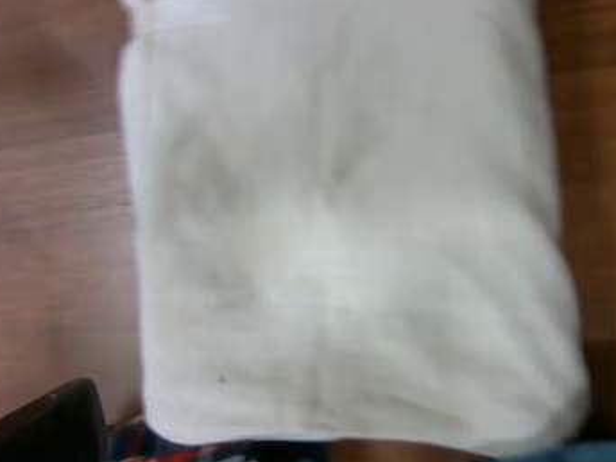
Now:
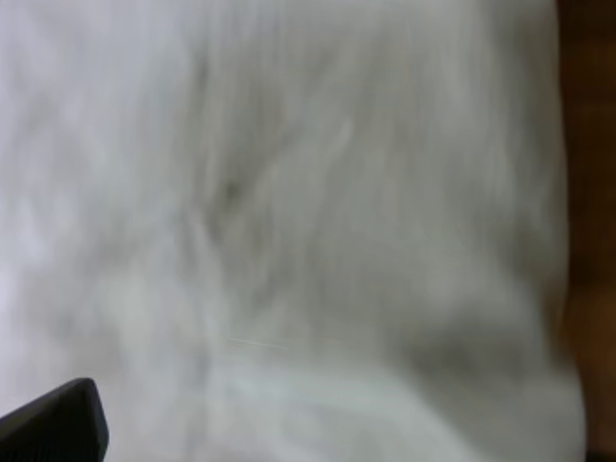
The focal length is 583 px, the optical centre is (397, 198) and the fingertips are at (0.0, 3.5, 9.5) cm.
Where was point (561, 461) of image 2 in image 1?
[566, 332]
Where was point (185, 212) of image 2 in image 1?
[306, 189]
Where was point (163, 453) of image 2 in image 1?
[297, 356]
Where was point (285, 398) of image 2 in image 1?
[382, 310]
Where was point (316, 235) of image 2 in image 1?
[400, 197]
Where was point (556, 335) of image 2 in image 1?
[558, 253]
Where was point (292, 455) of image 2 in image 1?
[390, 347]
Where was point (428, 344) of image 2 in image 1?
[478, 261]
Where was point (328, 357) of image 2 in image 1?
[411, 277]
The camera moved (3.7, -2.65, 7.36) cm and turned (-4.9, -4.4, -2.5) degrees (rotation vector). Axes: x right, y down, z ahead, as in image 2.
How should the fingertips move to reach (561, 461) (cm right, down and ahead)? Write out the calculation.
Match in image 1: (566, 332)
Lens distortion: small
With the camera's turn undone = (566, 332) rotated by (4.9, 4.4, 2.5) degrees = (607, 291)
Shift in y = 291 − 461 = -170 px
Pixels from centre = 291 − 198 = 93 px
Depth = (focal length × move down − pixels from centre × move ahead) / shift = (583 × (-2.65) − 93 × 7.36) / (-170) = (-1544.95 − 684.48) / (-170) = -2229.43 / (-170) = 13.1 cm
Right of the camera = (x − centre x) × depth / focal length = (561 − 397) × 13.1 / 583 = 3.7 cm
Down from the camera = (y − centre y) × depth / focal length = (461 − 198) × 13.1 / 583 = 5.9 cm
From the fingertips = (right, down, depth) − fingertips = (3.7, 5.9, 13.1) − (0.0, 3.5, 9.5) = (3.7, 2.4, 3.6) cm
Would the fingertips close on that exact spot? no
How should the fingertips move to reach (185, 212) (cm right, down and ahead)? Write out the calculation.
Match in image 1: (306, 189)
Lens distortion: small
With the camera's turn undone = (306, 189) rotated by (4.9, 4.4, 2.5) degrees = (353, 136)
Shift in x = 353 − 185 = 168 px
Pixels from centre = 353 − 397 = -44 px
Depth = (focal length × move right − pixels from centre × move ahead) / shift = (583 × 3.7 − (-44) × 7.36) / 168 = (2157.1 − (-323.84)) / 168 = 2480.94 / 168 = 14.8 cm
Right of the camera = (x − centre x) × depth / focal length = (185 − 397) × 14.8 / 583 = -5.4 cm
Down from the camera = (y − centre y) × depth / focal length = (212 − 198) × 14.8 / 583 = 0.4 cm
From the fingertips = (right, down, depth) − fingertips = (-5.4, 0.4, 14.8) − (0.0, 3.5, 9.5) = (-5.4, -3.1, 5.3) cm
Would the fingertips close on that exact spot? no
